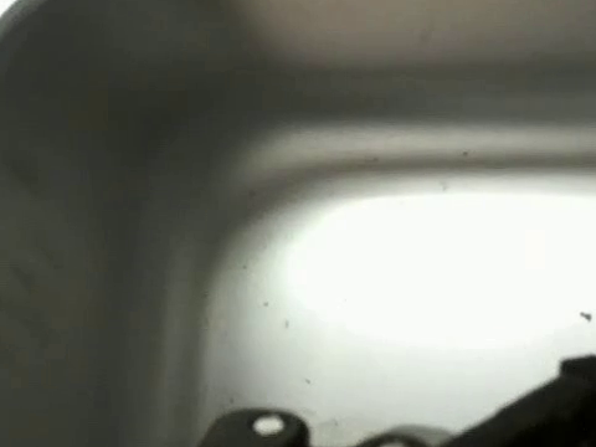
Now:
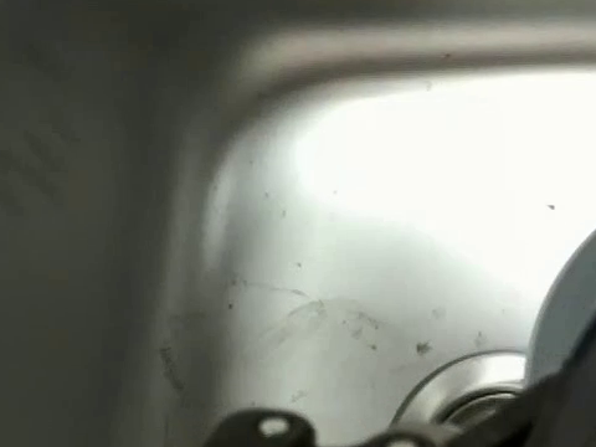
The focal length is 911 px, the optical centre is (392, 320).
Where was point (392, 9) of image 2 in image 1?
[409, 107]
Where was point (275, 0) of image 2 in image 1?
[278, 96]
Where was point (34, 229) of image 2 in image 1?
[20, 370]
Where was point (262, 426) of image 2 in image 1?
on the gripper
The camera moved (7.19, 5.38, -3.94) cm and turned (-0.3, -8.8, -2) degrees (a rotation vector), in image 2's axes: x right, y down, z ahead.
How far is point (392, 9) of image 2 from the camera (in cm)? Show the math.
In image 1: (409, 107)
Lens distortion: small
Without the rotation = (409, 107) rotated by (0.3, 8.8, 2) degrees = (558, 102)
Shift in x = 558 - 392 = 166 px
Pixels from centre = 558 - 392 = 166 px
Depth = (focal length × move right - pixels from centre × move ahead) / shift = (911 × 7.19 - 166 × (-3.94)) / 166 = (6550.09 - (-654.04)) / 166 = 7204.13 / 166 = 43.4 cm
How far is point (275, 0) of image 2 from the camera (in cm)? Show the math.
In image 1: (278, 96)
Lens distortion: small
Without the rotation = (278, 96) rotated by (0.3, 8.8, 2) degrees = (426, 91)
Shift in x = 426 - 275 = 151 px
Pixels from centre = 426 - 392 = 34 px
Depth = (focal length × move right - pixels from centre × move ahead) / shift = (911 × 7.19 - 34 × (-3.94)) / 151 = (6550.09 - (-133.96)) / 151 = 6684.05 / 151 = 44.3 cm
